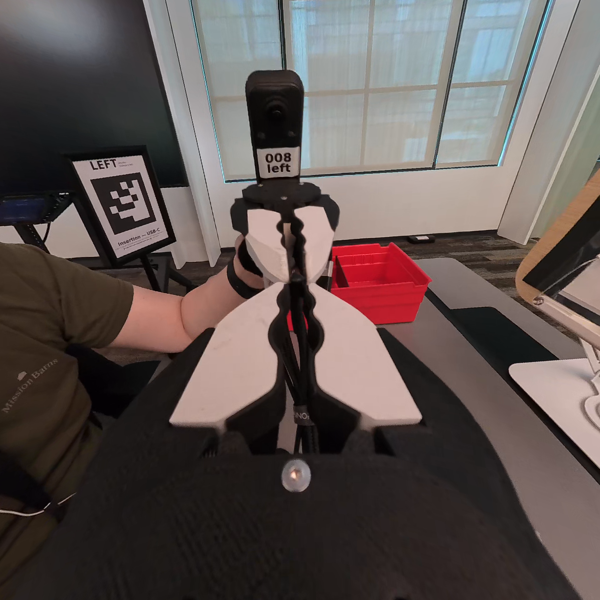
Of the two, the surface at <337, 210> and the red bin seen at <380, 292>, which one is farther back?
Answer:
the red bin seen at <380, 292>
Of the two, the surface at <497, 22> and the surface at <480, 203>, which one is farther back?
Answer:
the surface at <480, 203>
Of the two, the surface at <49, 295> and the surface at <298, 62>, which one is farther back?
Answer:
the surface at <298, 62>
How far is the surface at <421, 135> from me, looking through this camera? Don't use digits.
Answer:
two hundred fifty-nine centimetres
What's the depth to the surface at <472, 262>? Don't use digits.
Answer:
two hundred forty-three centimetres
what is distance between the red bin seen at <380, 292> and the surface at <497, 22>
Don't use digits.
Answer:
three hundred thirty-five centimetres
